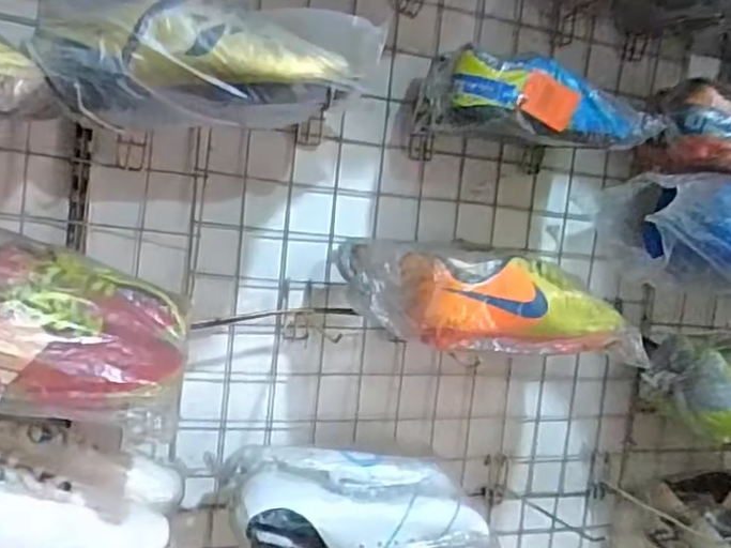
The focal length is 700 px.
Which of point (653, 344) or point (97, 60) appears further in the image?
point (653, 344)

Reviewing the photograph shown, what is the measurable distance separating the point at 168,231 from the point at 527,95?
0.371 m

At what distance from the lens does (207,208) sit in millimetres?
715

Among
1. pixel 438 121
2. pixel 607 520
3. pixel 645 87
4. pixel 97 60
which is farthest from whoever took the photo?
pixel 607 520

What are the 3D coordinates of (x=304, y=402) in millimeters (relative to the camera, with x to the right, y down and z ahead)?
(-68, 143, 780)

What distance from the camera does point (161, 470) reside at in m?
0.658

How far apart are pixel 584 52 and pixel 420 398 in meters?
0.454

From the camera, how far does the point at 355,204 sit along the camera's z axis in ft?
2.529

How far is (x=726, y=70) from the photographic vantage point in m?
0.873

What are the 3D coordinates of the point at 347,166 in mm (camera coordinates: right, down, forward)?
(-20, -116, 761)

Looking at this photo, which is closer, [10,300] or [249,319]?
[10,300]

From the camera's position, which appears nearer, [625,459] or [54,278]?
[54,278]

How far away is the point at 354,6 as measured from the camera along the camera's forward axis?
73.1cm

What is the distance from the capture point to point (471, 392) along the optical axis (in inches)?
33.56

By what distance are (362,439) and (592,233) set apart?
379mm

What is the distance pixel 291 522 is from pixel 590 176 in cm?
56.1

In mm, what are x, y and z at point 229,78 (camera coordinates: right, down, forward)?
(-100, -144, 517)

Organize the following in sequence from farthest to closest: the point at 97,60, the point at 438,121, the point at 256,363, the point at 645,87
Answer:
the point at 645,87
the point at 256,363
the point at 438,121
the point at 97,60

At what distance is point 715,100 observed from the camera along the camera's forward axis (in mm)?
744

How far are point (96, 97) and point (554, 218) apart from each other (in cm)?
55.3

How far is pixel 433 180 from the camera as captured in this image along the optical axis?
80.0 cm

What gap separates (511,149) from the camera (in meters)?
0.822

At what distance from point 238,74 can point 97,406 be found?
264mm
